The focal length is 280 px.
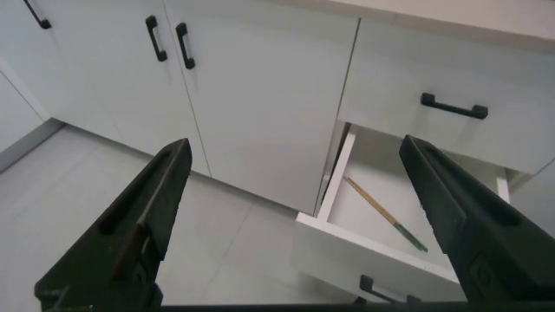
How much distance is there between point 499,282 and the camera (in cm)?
7.2

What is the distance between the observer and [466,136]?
0.524 meters

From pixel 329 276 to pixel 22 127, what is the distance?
4.205 ft

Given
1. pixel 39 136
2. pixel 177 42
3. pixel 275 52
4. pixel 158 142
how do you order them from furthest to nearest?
1. pixel 39 136
2. pixel 158 142
3. pixel 177 42
4. pixel 275 52

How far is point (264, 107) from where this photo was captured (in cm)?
66.9

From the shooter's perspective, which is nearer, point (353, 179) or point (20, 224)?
point (353, 179)

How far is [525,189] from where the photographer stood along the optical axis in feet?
1.842

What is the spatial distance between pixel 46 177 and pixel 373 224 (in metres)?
1.222

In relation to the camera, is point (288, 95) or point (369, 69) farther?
point (288, 95)

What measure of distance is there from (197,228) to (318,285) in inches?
17.81

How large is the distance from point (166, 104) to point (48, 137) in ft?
2.648

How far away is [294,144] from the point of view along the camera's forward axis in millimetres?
723

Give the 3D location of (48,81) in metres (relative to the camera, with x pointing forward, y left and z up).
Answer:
(0.975, 0.760, 0.245)

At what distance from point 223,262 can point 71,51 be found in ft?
2.517

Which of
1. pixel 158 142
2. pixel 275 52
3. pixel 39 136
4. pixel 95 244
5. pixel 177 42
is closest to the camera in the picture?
pixel 95 244

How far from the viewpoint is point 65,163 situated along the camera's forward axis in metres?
1.169

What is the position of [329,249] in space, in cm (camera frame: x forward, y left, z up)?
(48.3, -9.5, -15.9)

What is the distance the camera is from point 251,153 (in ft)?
2.701

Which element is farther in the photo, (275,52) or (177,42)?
(177,42)

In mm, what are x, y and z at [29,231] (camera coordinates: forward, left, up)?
(998, 852, -272)

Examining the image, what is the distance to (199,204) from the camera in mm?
1065

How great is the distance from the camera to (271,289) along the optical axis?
0.891m

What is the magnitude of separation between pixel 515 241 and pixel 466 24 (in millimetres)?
427
